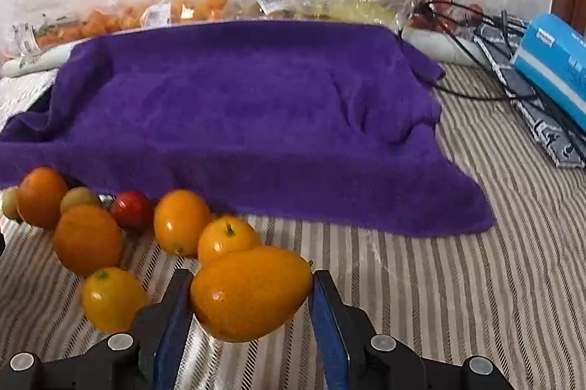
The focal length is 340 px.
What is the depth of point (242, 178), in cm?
18.5
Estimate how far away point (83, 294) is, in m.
0.141
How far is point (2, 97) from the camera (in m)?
0.385
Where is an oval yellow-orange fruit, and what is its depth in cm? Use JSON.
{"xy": [251, 294], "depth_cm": 10.0}
